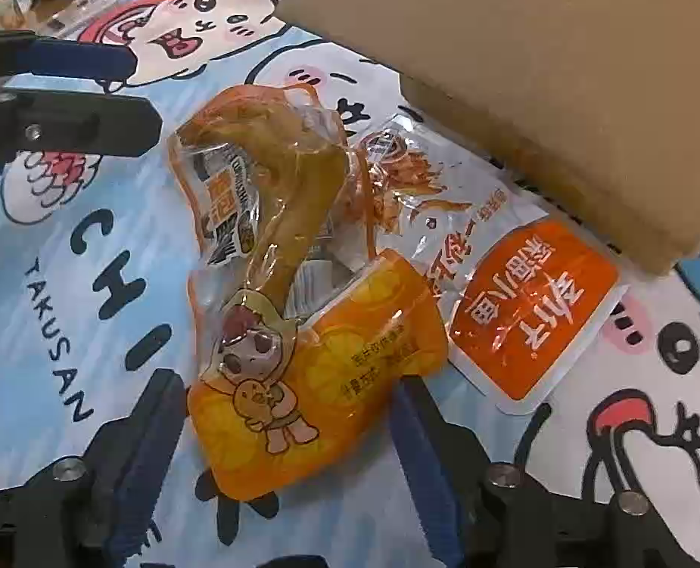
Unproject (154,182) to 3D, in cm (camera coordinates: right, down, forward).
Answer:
(-8.9, -4.6, 19.6)

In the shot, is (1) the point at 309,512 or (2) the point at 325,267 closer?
(1) the point at 309,512

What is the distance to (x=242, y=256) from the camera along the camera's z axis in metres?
0.150

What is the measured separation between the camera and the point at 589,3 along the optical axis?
75 mm

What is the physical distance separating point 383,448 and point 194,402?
56 millimetres

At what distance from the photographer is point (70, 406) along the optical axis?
141 mm

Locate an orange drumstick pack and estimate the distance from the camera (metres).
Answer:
(284,310), 0.131 metres

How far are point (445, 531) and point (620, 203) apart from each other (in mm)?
68

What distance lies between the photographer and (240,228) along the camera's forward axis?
160mm

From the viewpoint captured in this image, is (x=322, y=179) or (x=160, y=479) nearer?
(x=160, y=479)

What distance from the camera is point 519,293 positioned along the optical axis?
0.145m

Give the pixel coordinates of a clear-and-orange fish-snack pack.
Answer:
(503, 280)

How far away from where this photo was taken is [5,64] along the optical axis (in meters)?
0.153

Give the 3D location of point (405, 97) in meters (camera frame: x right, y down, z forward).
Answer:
(0.027, -0.085, 0.203)

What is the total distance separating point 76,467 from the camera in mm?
70

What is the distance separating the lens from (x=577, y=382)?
13.3cm

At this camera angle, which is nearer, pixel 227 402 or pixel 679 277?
pixel 227 402

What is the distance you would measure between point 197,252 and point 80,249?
0.197 ft

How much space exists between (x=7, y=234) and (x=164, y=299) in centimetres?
11.3
